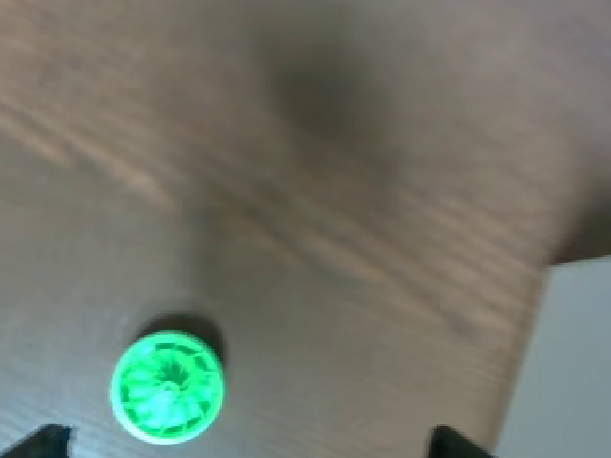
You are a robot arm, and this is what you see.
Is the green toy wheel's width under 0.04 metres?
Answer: no
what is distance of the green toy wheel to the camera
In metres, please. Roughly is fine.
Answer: roughly 0.24 metres
